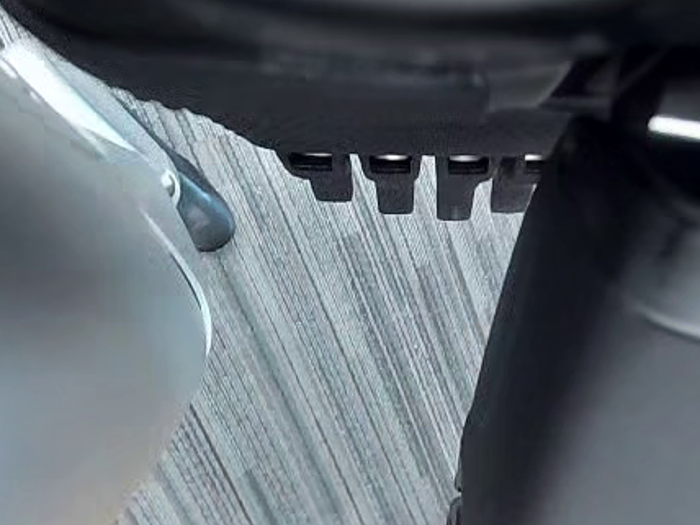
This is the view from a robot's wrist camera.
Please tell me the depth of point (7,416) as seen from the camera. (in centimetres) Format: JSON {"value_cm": 14.2}
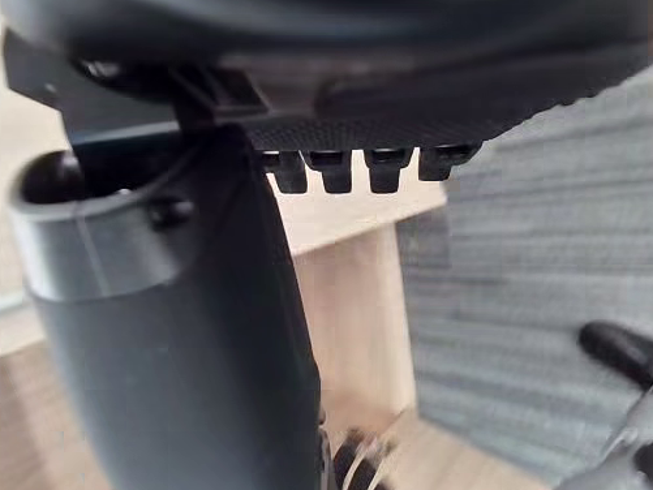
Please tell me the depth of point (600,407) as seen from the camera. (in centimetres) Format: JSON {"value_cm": 60.9}
